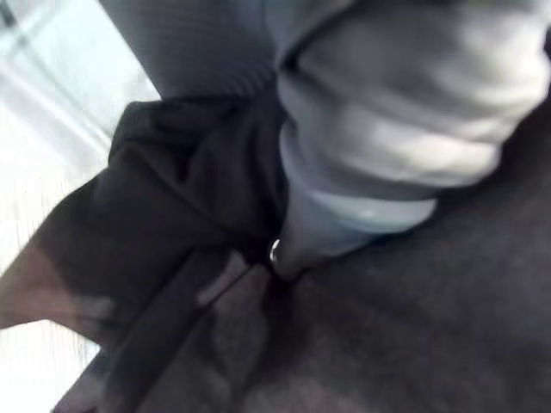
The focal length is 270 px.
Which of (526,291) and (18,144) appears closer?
(526,291)

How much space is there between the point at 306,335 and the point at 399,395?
0.080ft

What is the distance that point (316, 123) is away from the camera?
0.173 ft

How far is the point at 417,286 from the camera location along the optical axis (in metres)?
0.06

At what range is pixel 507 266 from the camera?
2.03 inches

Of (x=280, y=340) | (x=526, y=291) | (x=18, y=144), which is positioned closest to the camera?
(x=526, y=291)

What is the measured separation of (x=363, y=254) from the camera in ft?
0.24

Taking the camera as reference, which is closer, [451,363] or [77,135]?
[451,363]

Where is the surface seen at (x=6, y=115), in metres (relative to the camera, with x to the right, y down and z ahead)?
(-0.452, -0.176, 0.434)

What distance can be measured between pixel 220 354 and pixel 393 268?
0.186 ft

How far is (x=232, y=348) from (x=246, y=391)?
0.045 feet

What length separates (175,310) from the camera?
93mm

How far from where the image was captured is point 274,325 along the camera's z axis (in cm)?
8.1

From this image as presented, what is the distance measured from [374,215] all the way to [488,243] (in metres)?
0.02

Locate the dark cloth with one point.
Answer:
(173, 215)

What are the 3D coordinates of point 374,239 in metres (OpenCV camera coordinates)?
(0.025, 0.004, 0.072)

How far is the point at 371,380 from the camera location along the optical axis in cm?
5.8

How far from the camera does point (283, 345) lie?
0.247ft
